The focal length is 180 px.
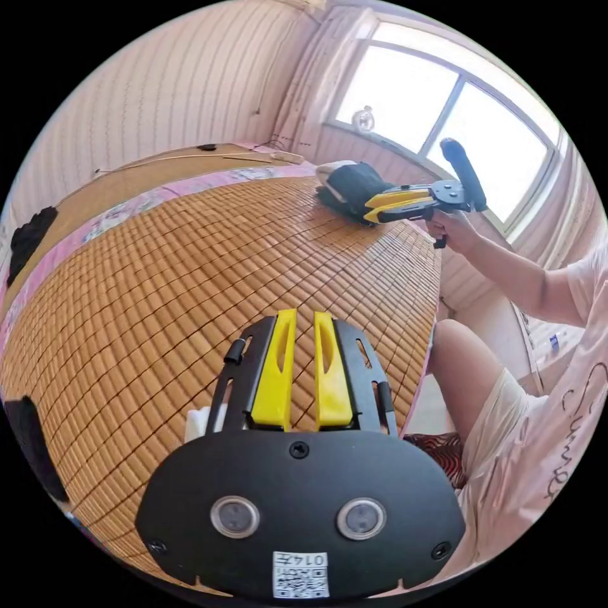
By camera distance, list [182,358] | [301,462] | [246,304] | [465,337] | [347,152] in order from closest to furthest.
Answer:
[301,462]
[182,358]
[246,304]
[465,337]
[347,152]

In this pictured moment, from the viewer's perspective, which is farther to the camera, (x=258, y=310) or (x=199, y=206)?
(x=199, y=206)

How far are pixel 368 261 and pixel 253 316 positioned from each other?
1.366ft

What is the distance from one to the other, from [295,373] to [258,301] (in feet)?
0.55

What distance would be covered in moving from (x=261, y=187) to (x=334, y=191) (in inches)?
13.11

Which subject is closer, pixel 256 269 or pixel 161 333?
pixel 161 333

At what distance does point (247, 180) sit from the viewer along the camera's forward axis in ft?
2.33

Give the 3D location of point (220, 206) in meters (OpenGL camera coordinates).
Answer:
(-0.299, 0.367, -0.525)

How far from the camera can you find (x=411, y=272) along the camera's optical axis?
62.6 cm

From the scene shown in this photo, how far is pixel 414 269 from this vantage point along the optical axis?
2.128 feet

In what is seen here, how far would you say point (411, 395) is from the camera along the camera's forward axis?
0.33 m

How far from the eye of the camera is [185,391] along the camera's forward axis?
0.22 meters

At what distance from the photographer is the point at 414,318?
1.548 feet

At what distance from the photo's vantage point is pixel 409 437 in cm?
45.8

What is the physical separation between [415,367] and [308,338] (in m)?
0.28

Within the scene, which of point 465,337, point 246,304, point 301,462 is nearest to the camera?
point 301,462

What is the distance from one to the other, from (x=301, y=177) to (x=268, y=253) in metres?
0.80

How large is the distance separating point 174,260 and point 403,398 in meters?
0.61

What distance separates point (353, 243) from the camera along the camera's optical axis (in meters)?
0.60

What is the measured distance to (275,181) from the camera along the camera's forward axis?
0.78 meters

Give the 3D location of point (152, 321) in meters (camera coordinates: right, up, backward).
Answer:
(-0.291, -0.020, -0.266)

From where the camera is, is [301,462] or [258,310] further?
[258,310]

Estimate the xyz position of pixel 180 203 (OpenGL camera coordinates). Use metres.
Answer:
(-0.456, 0.391, -0.485)
